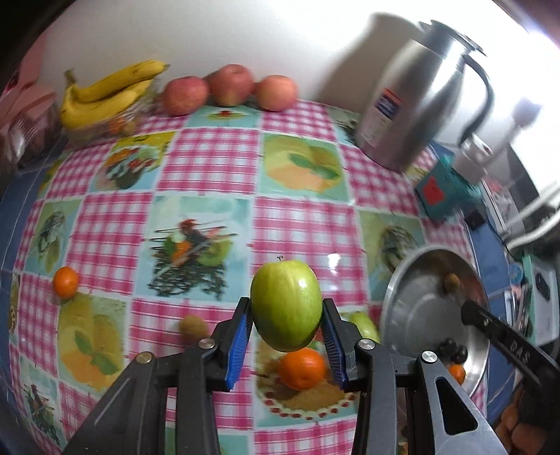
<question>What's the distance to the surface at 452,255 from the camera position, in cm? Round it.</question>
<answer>23 centimetres</answer>
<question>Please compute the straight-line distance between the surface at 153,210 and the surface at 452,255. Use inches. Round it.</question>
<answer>15 inches</answer>
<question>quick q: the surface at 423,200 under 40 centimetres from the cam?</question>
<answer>yes</answer>
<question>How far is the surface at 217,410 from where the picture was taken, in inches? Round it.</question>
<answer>6 inches</answer>
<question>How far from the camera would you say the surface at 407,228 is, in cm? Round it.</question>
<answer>27 centimetres</answer>
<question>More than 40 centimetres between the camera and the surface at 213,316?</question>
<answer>no</answer>
